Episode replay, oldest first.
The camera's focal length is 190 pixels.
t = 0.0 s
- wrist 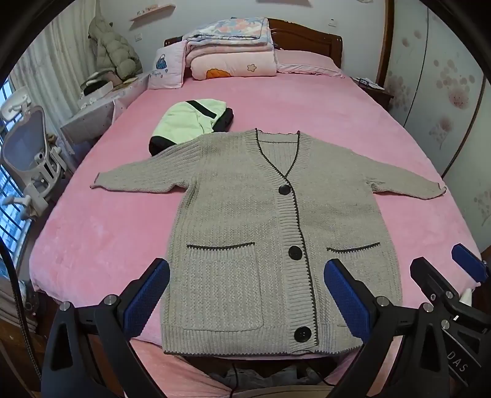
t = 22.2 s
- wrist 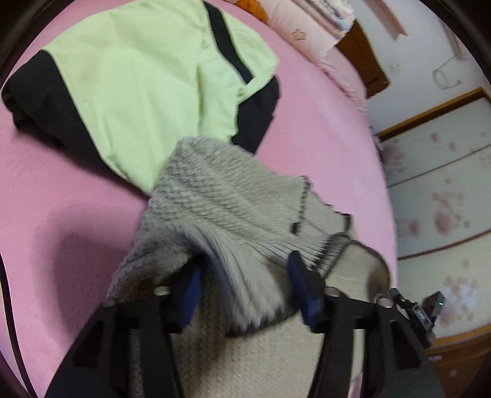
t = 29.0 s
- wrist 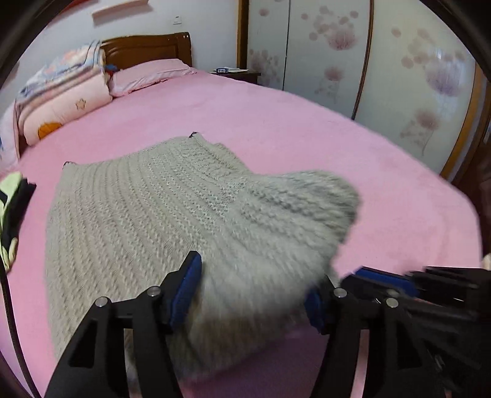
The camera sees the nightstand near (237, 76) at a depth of 129.8 cm.
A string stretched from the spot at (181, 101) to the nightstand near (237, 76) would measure 102.9 cm.
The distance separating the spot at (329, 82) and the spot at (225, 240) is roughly 139.7 cm.
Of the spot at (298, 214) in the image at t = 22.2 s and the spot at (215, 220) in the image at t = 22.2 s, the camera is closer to the spot at (215, 220) in the image at t = 22.2 s.
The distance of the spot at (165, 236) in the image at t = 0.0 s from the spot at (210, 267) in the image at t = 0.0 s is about 13.5 cm.
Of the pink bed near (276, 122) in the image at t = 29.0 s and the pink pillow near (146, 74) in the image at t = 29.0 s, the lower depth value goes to the pink bed.
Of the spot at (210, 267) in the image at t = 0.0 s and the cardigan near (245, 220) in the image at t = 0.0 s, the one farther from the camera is the cardigan near (245, 220) in the image at t = 0.0 s.
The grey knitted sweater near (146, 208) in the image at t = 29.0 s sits 16.5 cm from the camera.
